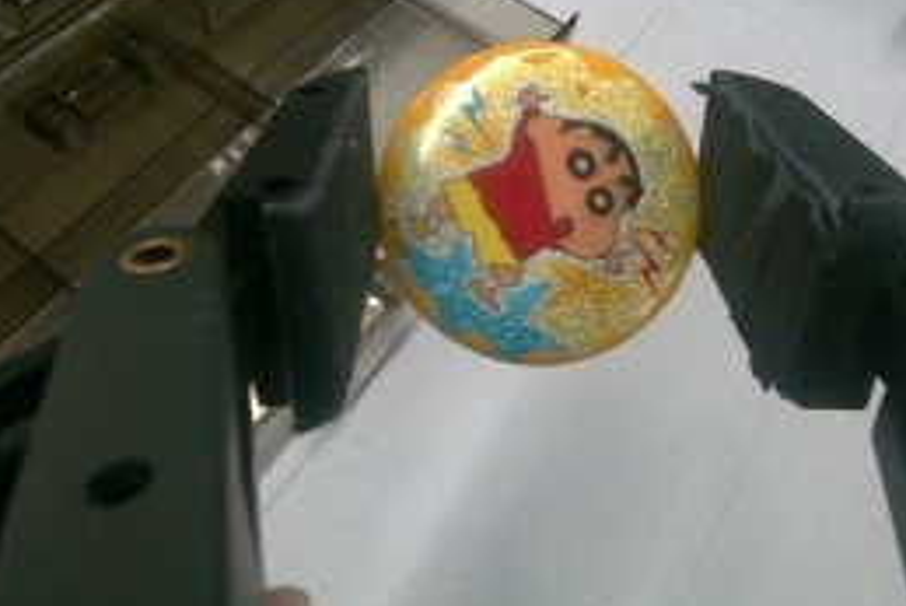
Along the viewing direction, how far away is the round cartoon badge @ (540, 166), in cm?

9.9 cm from the camera.

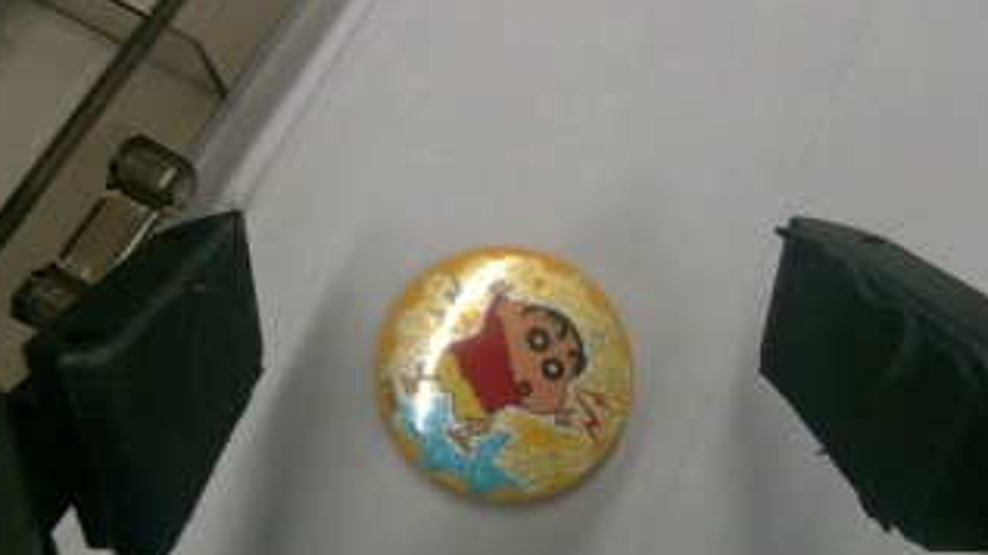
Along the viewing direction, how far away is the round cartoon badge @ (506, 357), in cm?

11.2 cm from the camera.

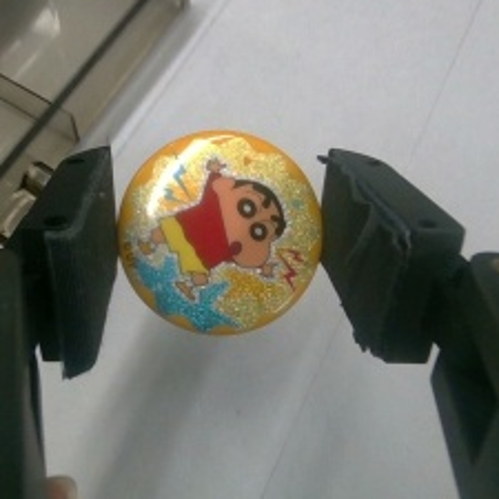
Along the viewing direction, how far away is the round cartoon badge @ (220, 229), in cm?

9.8 cm from the camera.

